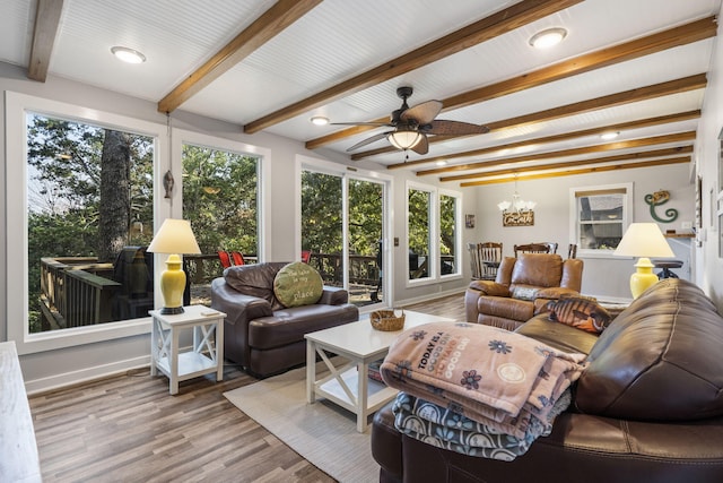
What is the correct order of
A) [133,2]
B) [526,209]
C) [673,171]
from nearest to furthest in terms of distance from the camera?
1. [133,2]
2. [673,171]
3. [526,209]

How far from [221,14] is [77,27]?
0.94 metres

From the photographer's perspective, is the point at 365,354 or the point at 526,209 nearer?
the point at 365,354

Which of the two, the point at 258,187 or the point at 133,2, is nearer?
the point at 133,2

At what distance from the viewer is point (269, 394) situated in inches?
105

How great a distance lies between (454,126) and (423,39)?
2.91 feet

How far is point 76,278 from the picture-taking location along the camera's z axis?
9.95 ft

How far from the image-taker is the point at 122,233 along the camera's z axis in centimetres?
327

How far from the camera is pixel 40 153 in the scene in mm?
2840

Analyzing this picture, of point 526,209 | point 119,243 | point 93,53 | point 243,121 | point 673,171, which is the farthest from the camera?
point 526,209

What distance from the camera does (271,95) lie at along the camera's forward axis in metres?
3.18

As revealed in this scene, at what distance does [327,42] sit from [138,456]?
2.62 m

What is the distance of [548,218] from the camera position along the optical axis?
7113 millimetres

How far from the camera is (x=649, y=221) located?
19.7ft

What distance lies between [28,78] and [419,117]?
2.92 metres

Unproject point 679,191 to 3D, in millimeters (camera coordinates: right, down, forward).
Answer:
(5103, -798, 5801)

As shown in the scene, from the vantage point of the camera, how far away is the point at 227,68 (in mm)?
2475

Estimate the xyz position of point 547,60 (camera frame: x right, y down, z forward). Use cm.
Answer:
(129, -126, 251)

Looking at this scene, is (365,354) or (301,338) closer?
(365,354)

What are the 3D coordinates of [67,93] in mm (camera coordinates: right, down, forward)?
(-2320, -1167, 2850)

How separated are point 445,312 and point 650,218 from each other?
12.6 feet

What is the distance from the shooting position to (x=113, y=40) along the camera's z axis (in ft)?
7.49

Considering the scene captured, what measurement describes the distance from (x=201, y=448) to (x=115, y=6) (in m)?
2.46
